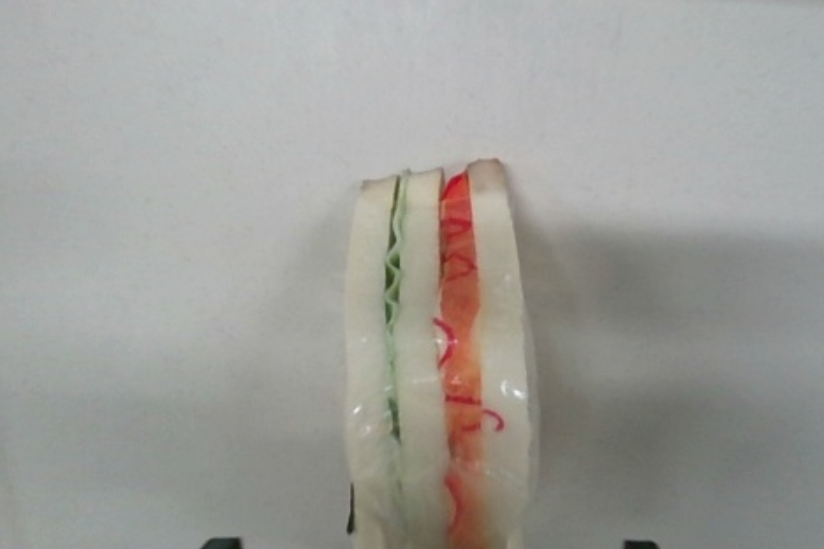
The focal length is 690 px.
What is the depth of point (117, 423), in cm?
25.1
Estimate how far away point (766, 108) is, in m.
0.21
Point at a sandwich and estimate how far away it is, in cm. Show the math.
Location: (441, 433)
Opposite edges: (347, 453), (537, 453)
Span in pixels = 537 - 347 = 190 px
True span ≈ 4.4 cm
Depth = focal length × true span / span in pixels = 690 × 4.4 / 190 = 16.0 cm
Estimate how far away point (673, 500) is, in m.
0.26
